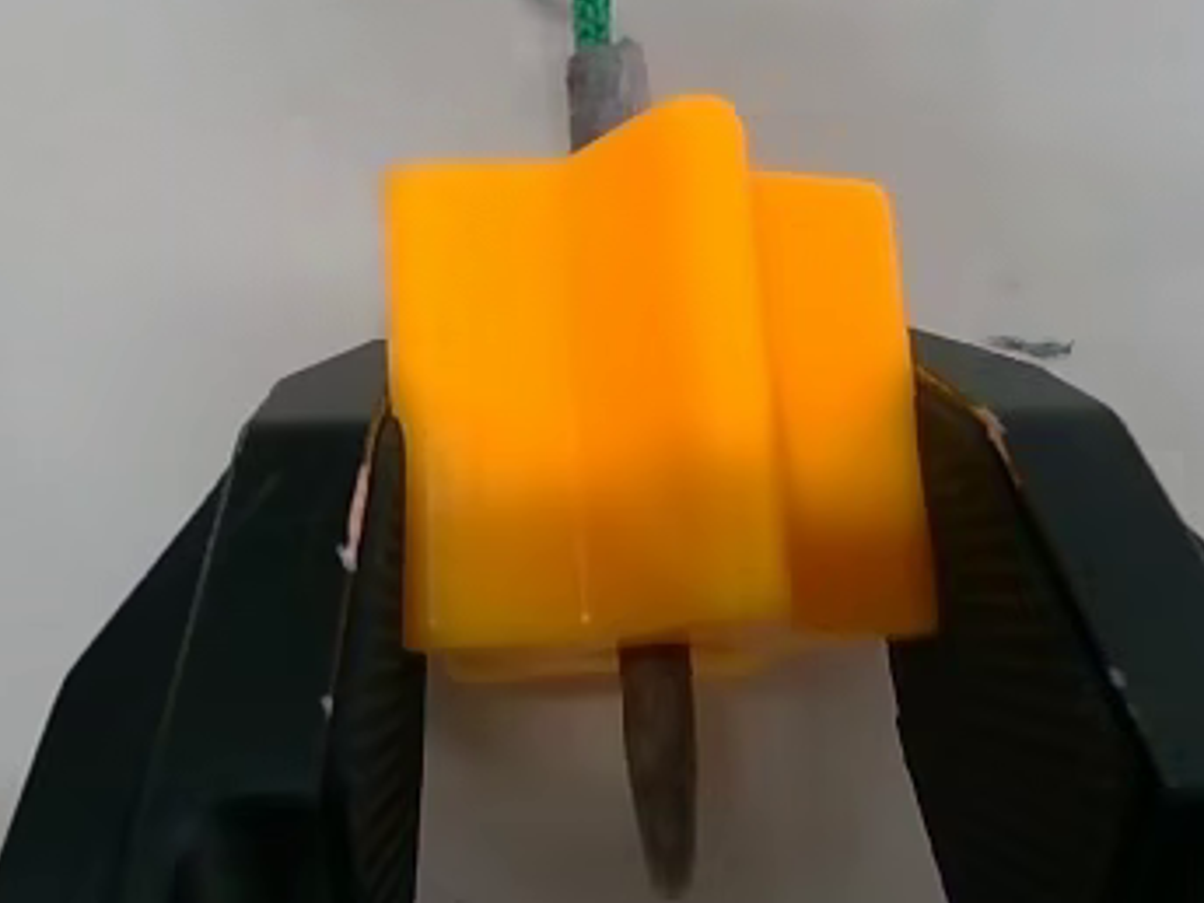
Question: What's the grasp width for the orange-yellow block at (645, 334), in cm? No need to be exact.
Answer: 3 centimetres

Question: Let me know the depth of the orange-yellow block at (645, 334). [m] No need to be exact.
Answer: 0.08 metres

